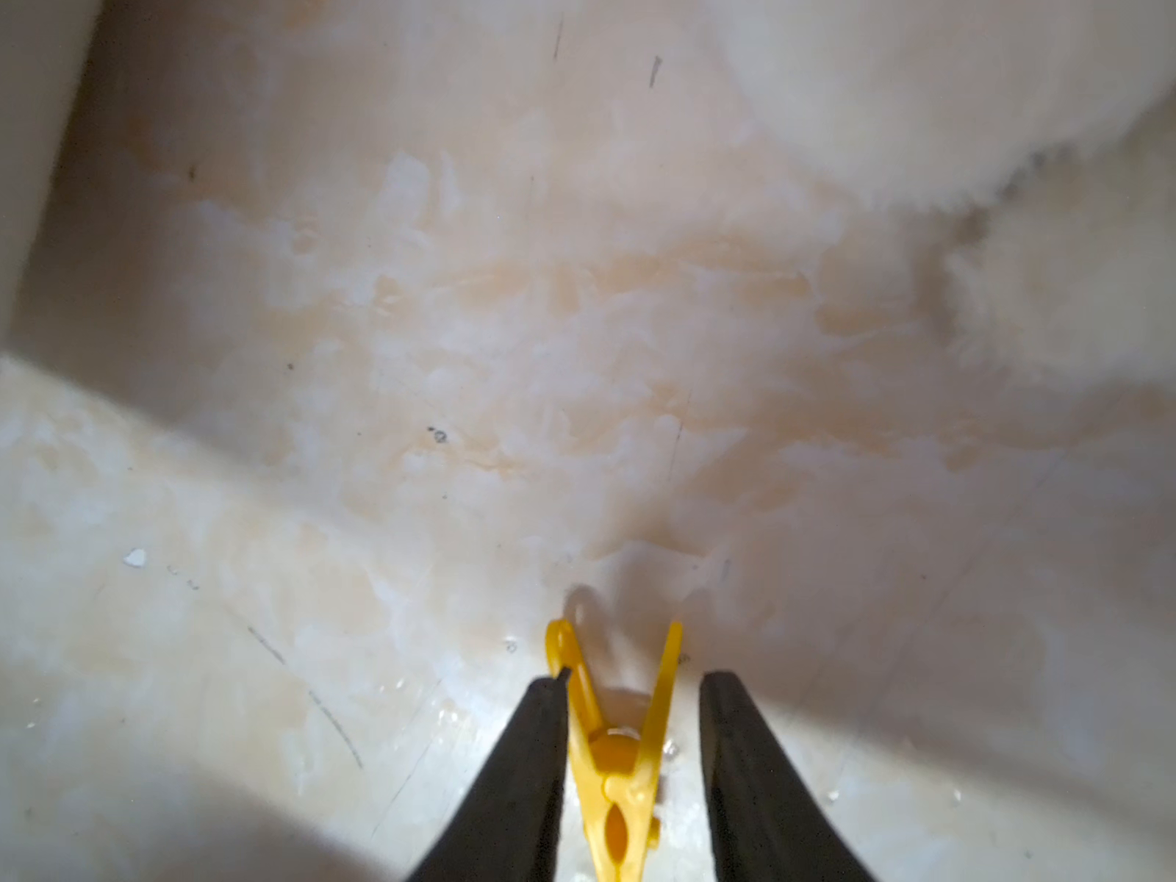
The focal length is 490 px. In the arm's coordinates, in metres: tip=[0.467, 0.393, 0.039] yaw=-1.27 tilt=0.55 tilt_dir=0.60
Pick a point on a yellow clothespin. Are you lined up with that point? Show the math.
Yellow clothespin: at (617, 770)
Going straight down, the gripper lands at: (656, 704)
Gap right in the image ≈ -0.008 m
Gap up in the image ≈ -0.013 m
Image right, in the arm's axes = (cos(yaw), sin(yaw)) = (cos(-1.27), sin(-1.27)) = (0.296, -0.955)
Image up, in the arm's axes = (-sin(yaw), cos(yaw)) = (0.955, 0.296)
Move = gap right * image right + gap up * image up = -0.008 * (0.296, -0.955) + (-0.013) * (0.955, 0.296) = (-0.015, 0.004) m
Target = tip + move = (0.467, 0.393) + (-0.015, 0.004) = (0.452, 0.397) m
Length of the move = sqrt((-0.015)^2 + 0.004^2) = 0.016 m
Lined up (within 0.02 m)? 0.016 < 0.02, so yes
